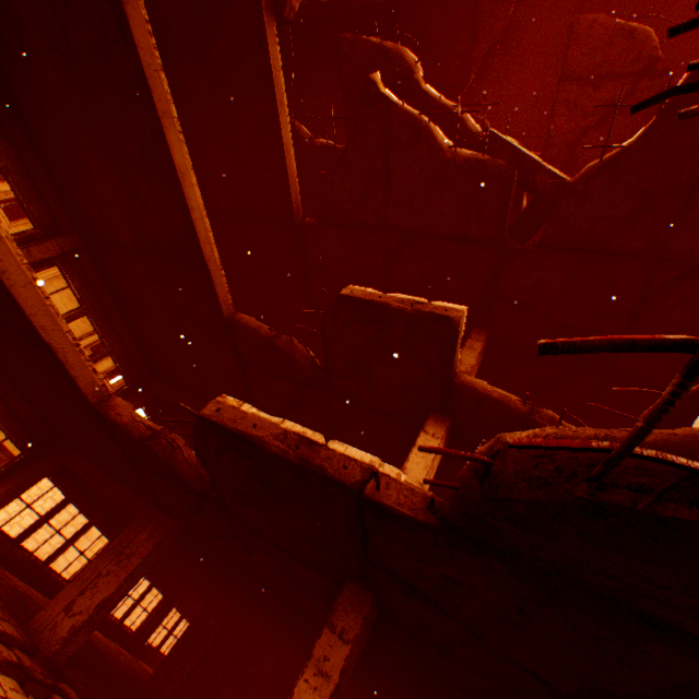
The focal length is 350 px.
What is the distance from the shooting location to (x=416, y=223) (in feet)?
25.0

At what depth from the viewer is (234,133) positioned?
860 cm

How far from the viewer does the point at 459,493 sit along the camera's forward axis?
213 cm

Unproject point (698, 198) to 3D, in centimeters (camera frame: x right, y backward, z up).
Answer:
(526, -527, 228)

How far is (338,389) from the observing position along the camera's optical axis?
24.0ft

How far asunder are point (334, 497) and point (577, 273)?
619 cm

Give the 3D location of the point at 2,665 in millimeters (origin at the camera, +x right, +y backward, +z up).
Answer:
(-4907, -4945, -4474)

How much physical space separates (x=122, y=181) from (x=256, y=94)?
11.4 ft

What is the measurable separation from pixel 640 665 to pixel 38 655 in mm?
8728

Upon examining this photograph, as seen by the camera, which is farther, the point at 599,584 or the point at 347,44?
the point at 347,44

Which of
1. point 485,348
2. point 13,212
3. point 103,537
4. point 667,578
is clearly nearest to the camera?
point 667,578

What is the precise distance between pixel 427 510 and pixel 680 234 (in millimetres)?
6301

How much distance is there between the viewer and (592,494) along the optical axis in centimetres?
127

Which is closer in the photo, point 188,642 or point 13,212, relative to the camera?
point 188,642

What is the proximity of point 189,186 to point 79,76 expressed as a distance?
2.46 meters

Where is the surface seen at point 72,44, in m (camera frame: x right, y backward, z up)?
(-4.50, -5.68, 4.96)

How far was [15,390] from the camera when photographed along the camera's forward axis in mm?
8656

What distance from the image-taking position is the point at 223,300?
25.2ft

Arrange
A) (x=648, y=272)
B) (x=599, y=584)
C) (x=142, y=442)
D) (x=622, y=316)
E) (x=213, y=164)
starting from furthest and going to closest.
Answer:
(x=213, y=164), (x=622, y=316), (x=648, y=272), (x=142, y=442), (x=599, y=584)

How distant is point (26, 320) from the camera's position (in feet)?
16.2

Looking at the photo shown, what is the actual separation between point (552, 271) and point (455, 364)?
9.95 feet

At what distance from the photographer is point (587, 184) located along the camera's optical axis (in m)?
5.82

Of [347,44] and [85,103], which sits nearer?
[85,103]
